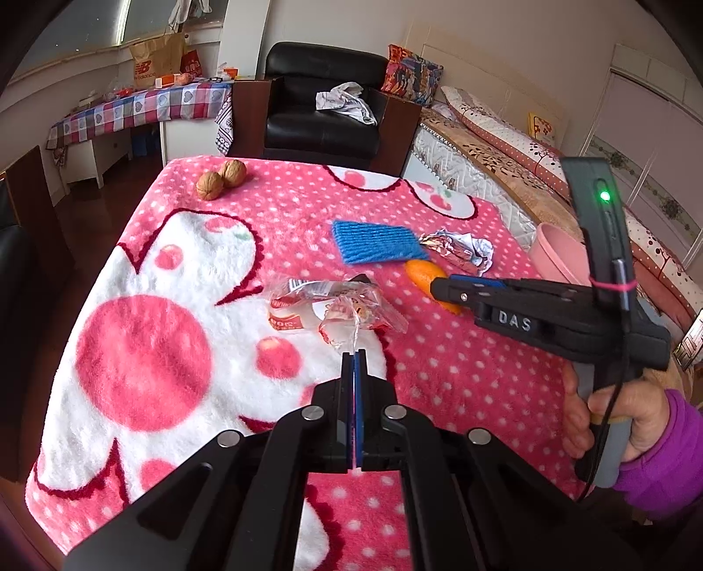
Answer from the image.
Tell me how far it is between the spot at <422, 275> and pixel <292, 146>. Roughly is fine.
1.16 meters or so.
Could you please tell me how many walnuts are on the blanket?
There are two walnuts on the blanket.
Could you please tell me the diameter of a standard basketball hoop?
18 inches (about 46 cm)
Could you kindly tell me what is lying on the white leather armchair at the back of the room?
The armchair is black, with a cloth on it.
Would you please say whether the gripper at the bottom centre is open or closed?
It is closed.
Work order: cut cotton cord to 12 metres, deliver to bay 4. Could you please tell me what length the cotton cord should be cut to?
12 metres
